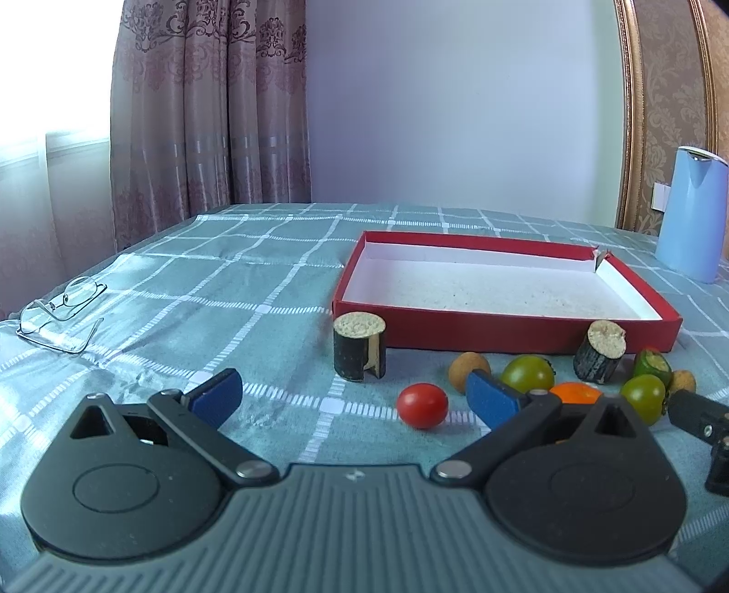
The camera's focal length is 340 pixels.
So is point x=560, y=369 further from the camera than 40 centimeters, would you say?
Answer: no
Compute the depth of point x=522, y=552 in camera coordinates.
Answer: around 3.8 centimeters
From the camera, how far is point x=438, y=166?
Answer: around 116.4 centimeters
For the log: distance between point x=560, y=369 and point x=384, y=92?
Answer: around 121.9 centimeters
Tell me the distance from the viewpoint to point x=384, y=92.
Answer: around 111.8 centimeters
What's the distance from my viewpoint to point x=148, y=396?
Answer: around 18.0 centimeters
